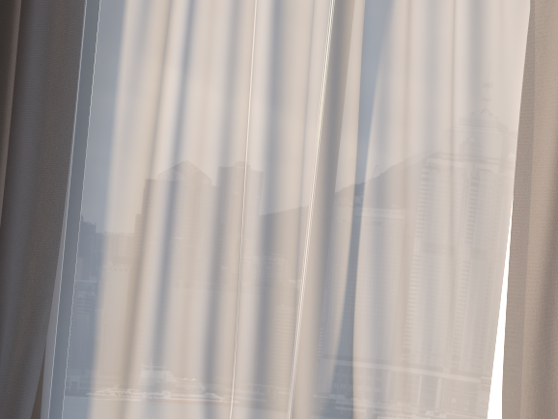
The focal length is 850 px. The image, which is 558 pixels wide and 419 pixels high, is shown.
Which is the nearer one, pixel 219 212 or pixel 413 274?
pixel 219 212

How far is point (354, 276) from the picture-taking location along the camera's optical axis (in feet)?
9.25

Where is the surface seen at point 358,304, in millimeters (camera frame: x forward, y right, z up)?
(2852, 269, -320)

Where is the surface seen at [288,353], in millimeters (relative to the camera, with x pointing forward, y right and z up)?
(2721, 31, -460)

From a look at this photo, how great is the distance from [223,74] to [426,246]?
2.90ft

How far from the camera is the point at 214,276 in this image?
268 cm

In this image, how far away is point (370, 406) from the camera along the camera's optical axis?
2888mm

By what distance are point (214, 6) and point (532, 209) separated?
49.9 inches

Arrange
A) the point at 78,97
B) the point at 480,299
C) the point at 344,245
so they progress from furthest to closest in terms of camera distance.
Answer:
the point at 480,299 → the point at 344,245 → the point at 78,97

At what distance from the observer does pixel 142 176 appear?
8.49ft

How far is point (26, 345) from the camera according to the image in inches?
98.0

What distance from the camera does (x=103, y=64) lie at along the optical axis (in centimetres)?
257

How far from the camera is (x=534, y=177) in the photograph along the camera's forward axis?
9.43ft

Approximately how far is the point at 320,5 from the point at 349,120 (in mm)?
389

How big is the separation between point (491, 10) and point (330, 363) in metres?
1.29

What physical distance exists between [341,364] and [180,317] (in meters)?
0.54

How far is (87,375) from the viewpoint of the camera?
2.63 meters

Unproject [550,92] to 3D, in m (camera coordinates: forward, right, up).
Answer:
(2.86, 0.94, 0.41)

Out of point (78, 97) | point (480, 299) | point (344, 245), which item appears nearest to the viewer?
point (78, 97)

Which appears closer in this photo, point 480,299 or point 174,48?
point 174,48

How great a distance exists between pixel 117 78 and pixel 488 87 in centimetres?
121

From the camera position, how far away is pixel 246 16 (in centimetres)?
260
